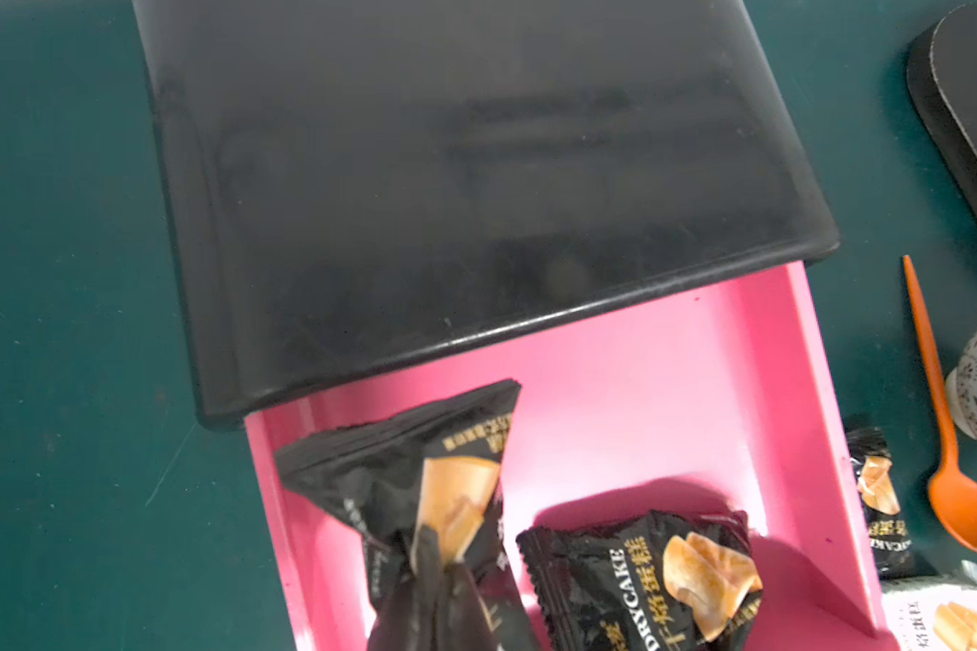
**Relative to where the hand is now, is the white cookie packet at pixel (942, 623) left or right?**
Right

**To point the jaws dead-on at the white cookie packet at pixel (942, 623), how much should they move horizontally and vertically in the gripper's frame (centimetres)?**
28.6 cm right, 18.1 cm down

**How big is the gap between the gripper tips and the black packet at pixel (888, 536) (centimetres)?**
Approx. 33.1 cm

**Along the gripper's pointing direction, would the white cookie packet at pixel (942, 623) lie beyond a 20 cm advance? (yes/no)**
No

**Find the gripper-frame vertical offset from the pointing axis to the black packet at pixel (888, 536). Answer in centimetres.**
14.7 cm down

